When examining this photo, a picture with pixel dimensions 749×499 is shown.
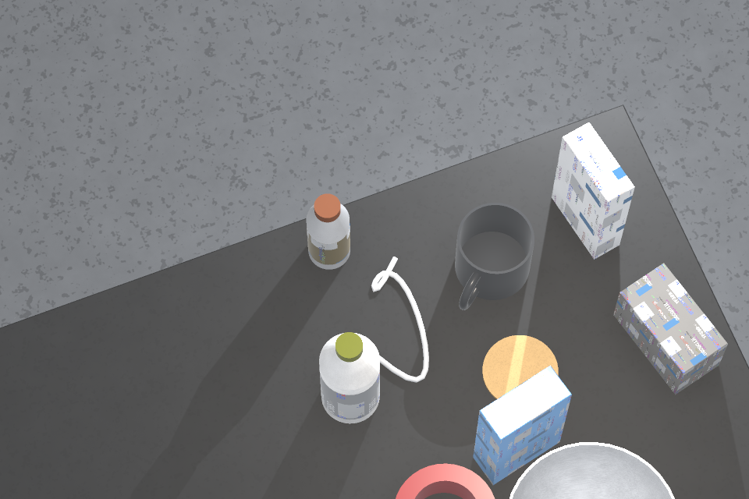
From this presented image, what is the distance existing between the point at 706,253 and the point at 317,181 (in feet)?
2.009

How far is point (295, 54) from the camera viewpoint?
3.697 m

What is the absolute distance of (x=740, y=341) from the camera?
3.515 metres

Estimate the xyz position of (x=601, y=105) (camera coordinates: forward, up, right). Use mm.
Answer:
(3664, 228, 360)

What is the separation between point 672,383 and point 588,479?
5.99 inches

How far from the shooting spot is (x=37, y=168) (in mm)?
3622

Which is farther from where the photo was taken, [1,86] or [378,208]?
[1,86]

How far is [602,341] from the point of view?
269.0 cm

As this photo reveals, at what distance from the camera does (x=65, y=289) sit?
3.546 m

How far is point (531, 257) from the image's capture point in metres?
2.680

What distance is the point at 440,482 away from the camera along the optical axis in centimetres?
258.1

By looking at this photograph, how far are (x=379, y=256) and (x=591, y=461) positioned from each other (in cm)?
35.7

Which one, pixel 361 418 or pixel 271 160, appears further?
pixel 271 160

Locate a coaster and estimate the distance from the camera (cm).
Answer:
(515, 363), 267.6 cm

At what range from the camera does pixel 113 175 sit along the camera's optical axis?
142.42 inches

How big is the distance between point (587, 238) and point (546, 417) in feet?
0.954

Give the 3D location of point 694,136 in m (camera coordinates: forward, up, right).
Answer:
(3.644, 0.179, 0.504)
